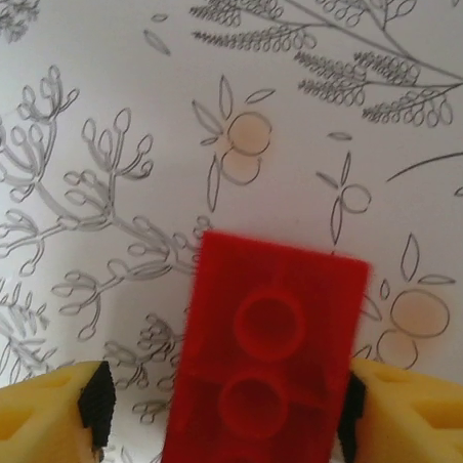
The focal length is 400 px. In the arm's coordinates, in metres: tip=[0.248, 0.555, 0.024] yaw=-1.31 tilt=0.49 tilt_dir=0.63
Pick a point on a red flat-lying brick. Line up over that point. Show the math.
Red flat-lying brick: at (266, 339)
Where the gripper would land: (223, 378)
Offset right in the image ≈ 0.011 m
Offset up in the image ≈ 0.013 m
Image right, in the arm's axes = (cos(yaw), sin(yaw)) = (cos(-1.31), sin(-1.31)) = (0.258, -0.966)
Image up, in the arm's axes = (-sin(yaw), cos(yaw)) = (0.966, 0.258)
Move = offset right × image right + offset up × image up = 0.011 × (0.258, -0.966) + 0.013 × (0.966, 0.258) = (0.015, -0.007) m
Target = tip + move = (0.248, 0.555) + (0.015, -0.007) = (0.263, 0.548) m
Distance to move = √(0.015² + (-0.007)²) = 0.017 m
Lined up before moving (within 0.02 m)? 0.017 < 0.02, so yes
